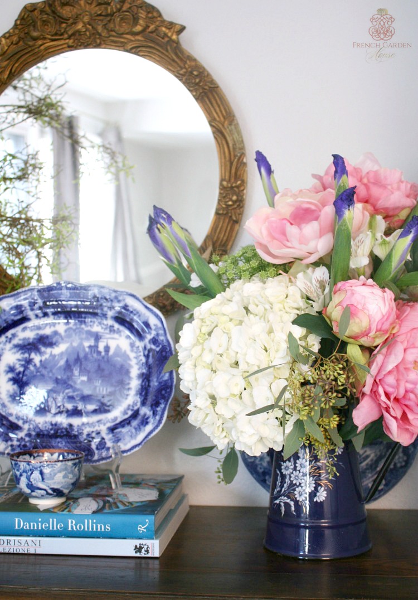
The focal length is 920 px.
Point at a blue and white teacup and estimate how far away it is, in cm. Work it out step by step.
Pixel: (47, 473)
Edge pixels: (13, 475), (81, 472)
Span in pixels = √((81 − 13)² + (475 − 472)²) = 68 px
Physical span ≈ 8.4 cm
Distance from the camera = focal length × physical span / span in pixels = 920 × 8.4 / 68 = 113.6 cm
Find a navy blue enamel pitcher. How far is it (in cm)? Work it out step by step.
Pixel: (317, 507)
Edge pixels: (307, 447), (325, 557)
Span in pixels = √((325 − 307)² + (557 − 447)²) = 111 px
Physical span ≈ 13.5 cm
Distance from the camera = focal length × physical span / span in pixels = 920 × 13.5 / 111 = 111.9 cm
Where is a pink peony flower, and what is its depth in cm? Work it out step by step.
Pixel: (295, 227)
Edge pixels: (255, 242), (334, 211)
Span in pixels = √((334 − 255)² + (242 − 211)²) = 85 px
Physical span ≈ 9.8 cm
Distance from the camera = focal length × physical span / span in pixels = 920 × 9.8 / 85 = 106.1 cm
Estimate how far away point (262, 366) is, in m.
1.022
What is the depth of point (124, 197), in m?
1.375
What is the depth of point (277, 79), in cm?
136.9
